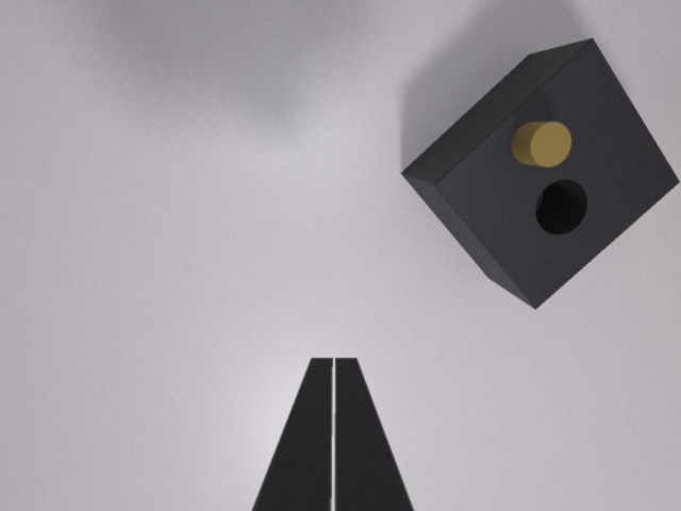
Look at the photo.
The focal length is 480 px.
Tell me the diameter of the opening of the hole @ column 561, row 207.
0.019 meters

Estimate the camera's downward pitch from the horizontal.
72°

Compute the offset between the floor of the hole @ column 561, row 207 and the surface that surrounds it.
0.027 meters

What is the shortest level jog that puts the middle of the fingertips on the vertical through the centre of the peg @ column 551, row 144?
0.089 meters

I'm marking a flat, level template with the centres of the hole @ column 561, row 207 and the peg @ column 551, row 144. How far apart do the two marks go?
0.025 meters

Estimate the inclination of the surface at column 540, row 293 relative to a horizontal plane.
0°

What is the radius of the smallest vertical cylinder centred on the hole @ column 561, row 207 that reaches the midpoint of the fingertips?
0.090 meters

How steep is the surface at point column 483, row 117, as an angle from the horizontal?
90°

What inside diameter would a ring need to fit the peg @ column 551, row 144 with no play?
0.013 meters

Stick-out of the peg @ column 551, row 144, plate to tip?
0.011 meters

